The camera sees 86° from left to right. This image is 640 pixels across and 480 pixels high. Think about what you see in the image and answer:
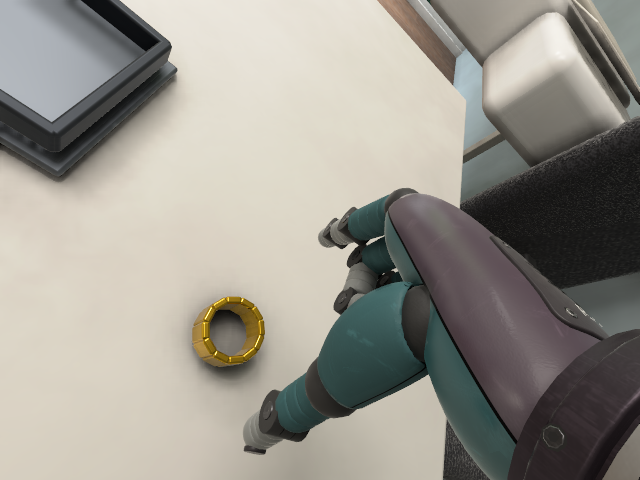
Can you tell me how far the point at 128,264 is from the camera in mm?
252

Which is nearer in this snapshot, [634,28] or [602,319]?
[602,319]

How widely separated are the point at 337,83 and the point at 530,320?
0.494 meters

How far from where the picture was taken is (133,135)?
0.289 m

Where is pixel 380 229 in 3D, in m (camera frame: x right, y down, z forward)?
(0.027, -0.005, 0.155)

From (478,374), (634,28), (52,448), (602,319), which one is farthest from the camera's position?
(634,28)

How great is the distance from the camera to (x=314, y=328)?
12.91 inches

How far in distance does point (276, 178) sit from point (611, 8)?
2.597 m

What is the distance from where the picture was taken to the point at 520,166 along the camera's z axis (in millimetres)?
1768

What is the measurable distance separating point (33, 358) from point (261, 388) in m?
0.152

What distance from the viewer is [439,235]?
0.344ft

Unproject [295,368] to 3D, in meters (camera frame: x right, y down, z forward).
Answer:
(-0.022, 0.113, 0.301)

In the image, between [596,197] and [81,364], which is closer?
[81,364]

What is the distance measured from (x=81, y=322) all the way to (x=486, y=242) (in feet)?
0.802

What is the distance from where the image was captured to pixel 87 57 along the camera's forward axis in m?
0.280

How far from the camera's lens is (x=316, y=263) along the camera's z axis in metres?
0.358

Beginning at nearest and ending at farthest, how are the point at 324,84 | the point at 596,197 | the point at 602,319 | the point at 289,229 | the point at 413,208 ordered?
the point at 413,208, the point at 289,229, the point at 324,84, the point at 596,197, the point at 602,319

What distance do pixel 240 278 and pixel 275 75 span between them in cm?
27.0

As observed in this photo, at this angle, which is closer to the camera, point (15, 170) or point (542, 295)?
point (542, 295)

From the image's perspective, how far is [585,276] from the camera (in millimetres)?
981

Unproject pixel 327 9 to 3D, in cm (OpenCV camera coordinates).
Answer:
(1.2, -38.0, 56.2)

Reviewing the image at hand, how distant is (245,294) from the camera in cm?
29.8

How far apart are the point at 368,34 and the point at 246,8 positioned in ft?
0.877
